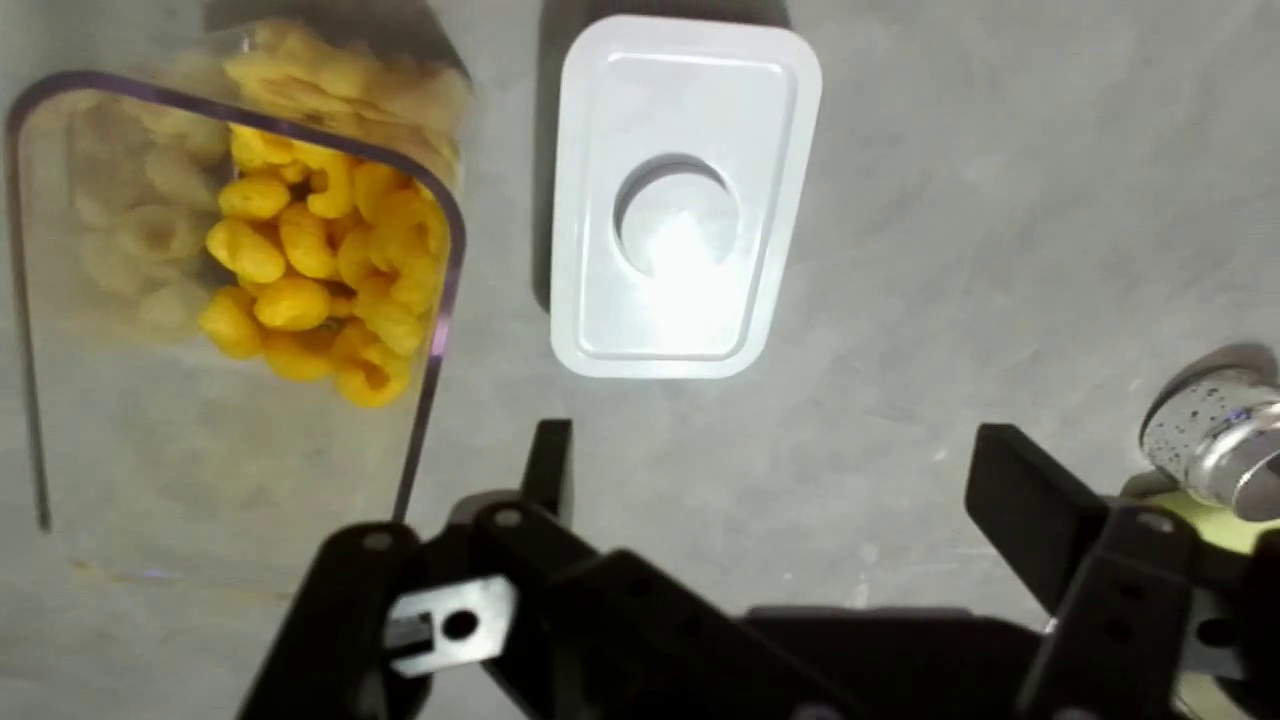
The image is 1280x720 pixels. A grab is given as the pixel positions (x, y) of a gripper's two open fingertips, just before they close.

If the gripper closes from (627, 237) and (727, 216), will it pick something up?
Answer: No

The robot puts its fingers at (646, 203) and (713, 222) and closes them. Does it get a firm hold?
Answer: No

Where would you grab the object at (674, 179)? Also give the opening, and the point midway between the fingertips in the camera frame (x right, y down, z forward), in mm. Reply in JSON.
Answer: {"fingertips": [[601, 258], [755, 190]], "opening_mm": 80, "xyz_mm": [16, -66, 350]}

